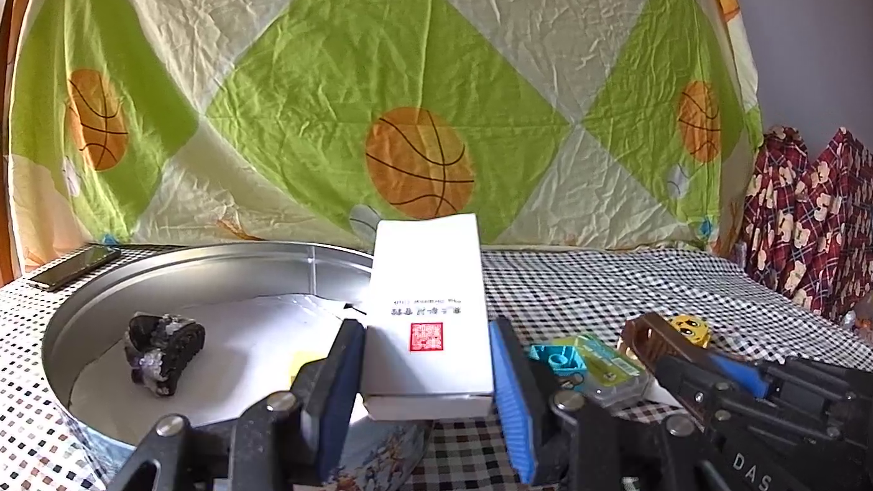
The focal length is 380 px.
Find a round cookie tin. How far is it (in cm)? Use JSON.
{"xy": [200, 262], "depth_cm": 31.1}
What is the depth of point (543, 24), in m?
0.494
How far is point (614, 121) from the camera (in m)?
0.551
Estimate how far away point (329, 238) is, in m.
0.550
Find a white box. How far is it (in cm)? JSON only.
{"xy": [430, 312], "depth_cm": 12.4}
